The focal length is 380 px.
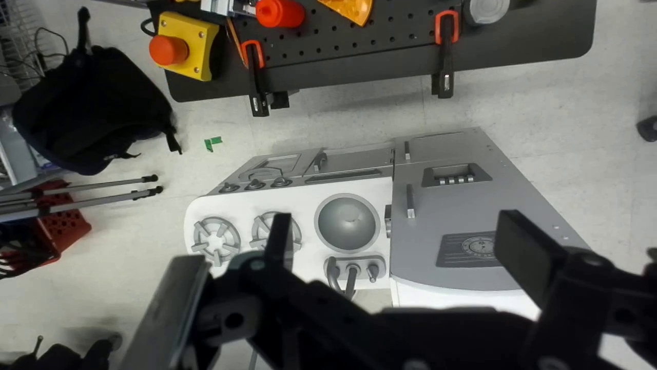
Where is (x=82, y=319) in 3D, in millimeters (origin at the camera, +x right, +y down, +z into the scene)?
(-1249, 679, 1918)

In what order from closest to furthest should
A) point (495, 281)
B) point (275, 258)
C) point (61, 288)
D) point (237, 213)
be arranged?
1. point (275, 258)
2. point (495, 281)
3. point (237, 213)
4. point (61, 288)

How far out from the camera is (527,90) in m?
1.176

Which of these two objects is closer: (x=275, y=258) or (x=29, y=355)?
(x=275, y=258)

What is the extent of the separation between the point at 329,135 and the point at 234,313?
1.253 m

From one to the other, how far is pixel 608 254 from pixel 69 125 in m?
1.825

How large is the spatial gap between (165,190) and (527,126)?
54.08 inches

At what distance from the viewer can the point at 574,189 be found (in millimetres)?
1255

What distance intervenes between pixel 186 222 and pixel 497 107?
1.010 metres

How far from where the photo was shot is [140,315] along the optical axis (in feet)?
6.003

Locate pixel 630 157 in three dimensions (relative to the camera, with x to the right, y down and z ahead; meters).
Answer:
(0.952, -0.090, 1.188)

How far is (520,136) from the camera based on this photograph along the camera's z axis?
1.229 meters

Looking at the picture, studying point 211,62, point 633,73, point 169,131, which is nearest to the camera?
point 211,62

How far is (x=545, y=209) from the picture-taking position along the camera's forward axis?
1.944 feet

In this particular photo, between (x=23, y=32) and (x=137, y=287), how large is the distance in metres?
1.130

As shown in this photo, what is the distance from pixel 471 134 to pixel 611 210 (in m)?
0.591

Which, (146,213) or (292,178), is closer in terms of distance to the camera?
(292,178)

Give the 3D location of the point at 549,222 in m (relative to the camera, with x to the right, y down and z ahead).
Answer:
(0.325, 0.054, 0.553)

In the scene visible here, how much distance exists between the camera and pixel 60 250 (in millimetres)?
1483

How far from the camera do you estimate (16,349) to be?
2.100 metres

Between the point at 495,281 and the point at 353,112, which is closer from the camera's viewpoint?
the point at 495,281

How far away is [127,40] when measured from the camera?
1360 mm

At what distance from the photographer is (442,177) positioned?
0.817 meters
